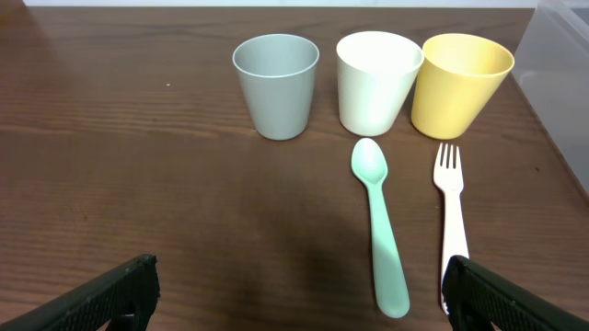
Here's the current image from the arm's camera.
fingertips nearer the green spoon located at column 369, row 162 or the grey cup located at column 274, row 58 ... The green spoon.
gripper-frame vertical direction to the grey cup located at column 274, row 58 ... Up.
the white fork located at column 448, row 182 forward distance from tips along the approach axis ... 16.4 centimeters.
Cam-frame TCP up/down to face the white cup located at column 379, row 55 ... Up.
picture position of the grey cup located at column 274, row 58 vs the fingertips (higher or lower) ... Higher.
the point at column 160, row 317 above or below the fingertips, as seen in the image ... Below.
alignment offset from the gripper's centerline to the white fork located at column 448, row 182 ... Right 13.8 centimeters, then down 5.9 centimeters.
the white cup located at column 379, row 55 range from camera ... 30.4 centimeters.
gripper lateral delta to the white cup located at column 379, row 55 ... Right 8.5 centimeters.
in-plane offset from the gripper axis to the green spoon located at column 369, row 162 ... Right 6.9 centimeters, then down 4.8 centimeters.
